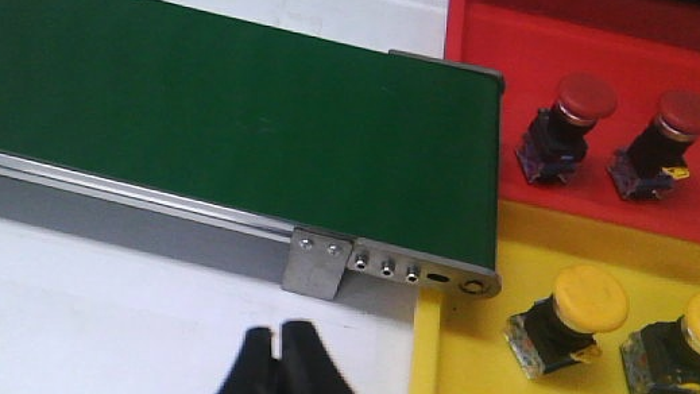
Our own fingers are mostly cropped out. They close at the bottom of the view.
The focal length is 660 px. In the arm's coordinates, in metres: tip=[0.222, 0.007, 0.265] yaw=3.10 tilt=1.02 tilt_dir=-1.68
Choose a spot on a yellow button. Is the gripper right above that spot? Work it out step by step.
Yellow button: at (592, 304)
Where the gripper would land: below the picture
Offset right in the picture ≈ 0.171 m
Offset up in the picture ≈ 0.114 m
Picture right, in the arm's axes = (cos(yaw), sin(yaw)) = (cos(3.10), sin(3.10)) = (-0.999, 0.042)
Picture up, in the arm's axes = (-sin(yaw), cos(yaw)) = (-0.042, -0.999)
Move = offset right × picture right + offset up × picture up = 0.171 × (-0.999, 0.042) + 0.114 × (-0.042, -0.999) = (-0.176, -0.107) m
Goal = tip + move = (0.222, 0.007) + (-0.176, -0.107) = (0.046, -0.100) m
Length of the move = √((-0.176)² + (-0.107)²) = 0.206 m
Lined up (within 0.02 m)? 0.206 ≥ 0.02, so no
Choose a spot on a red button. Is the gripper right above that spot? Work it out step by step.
Red button: at (685, 109)
Where the gripper would land: below the picture
Offset right in the picture ≈ 0.269 m
Offset up in the picture ≈ 0.249 m
Picture right, in the arm's axes = (cos(yaw), sin(yaw)) = (cos(3.10), sin(3.10)) = (-0.999, 0.042)
Picture up, in the arm's axes = (-sin(yaw), cos(yaw)) = (-0.042, -0.999)
Move = offset right × picture right + offset up × picture up = 0.269 × (-0.999, 0.042) + 0.249 × (-0.042, -0.999) = (-0.279, -0.237) m
Goal = tip + move = (0.222, 0.007) + (-0.279, -0.237) = (-0.057, -0.230) m
Length of the move = √((-0.279)² + (-0.237)²) = 0.366 m
Lined up (within 0.02 m)? 0.366 ≥ 0.02, so no
